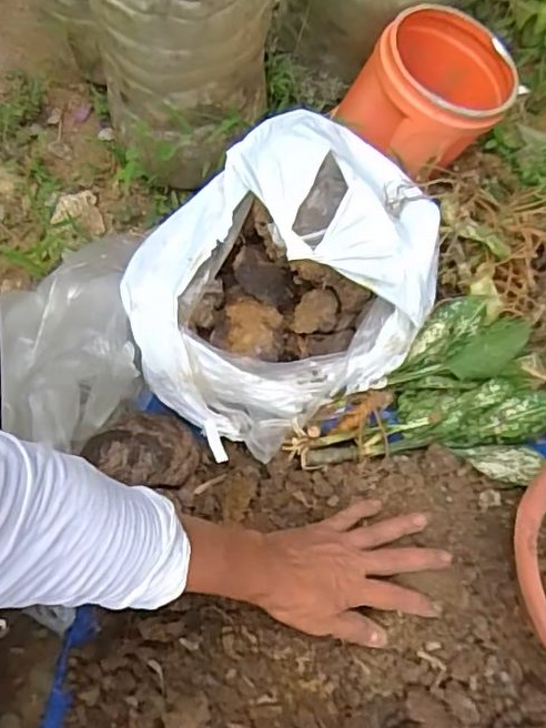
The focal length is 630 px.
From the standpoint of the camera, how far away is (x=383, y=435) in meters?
0.627

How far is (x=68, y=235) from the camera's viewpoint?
0.747m

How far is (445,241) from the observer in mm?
688

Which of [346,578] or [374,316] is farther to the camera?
[374,316]

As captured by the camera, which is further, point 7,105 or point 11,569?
point 7,105

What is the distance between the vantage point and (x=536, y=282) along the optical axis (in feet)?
2.270

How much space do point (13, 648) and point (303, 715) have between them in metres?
0.272

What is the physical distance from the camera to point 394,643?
57.6 cm

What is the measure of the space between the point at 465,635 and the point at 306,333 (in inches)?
11.99

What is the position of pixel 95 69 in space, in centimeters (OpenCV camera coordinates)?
(-24.0, -40.1, 80.0)

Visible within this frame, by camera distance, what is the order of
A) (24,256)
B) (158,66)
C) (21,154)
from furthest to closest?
(21,154)
(24,256)
(158,66)

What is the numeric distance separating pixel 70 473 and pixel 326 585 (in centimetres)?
26.1

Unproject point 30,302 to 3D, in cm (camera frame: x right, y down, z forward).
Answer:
(-28.6, -7.3, 71.3)

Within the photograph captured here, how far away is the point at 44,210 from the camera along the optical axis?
0.783 meters

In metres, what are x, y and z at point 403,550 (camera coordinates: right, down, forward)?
(0.110, 0.158, 0.571)

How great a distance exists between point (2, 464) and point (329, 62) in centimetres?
70.0

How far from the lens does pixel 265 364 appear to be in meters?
0.617

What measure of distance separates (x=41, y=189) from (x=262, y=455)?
1.576 feet

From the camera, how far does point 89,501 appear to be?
36.0 centimetres

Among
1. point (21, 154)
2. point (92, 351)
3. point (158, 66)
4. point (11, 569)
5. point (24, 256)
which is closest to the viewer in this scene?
point (11, 569)

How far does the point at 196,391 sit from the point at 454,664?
0.324 metres

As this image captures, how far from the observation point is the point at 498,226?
0.696 m

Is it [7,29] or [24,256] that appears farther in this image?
[7,29]
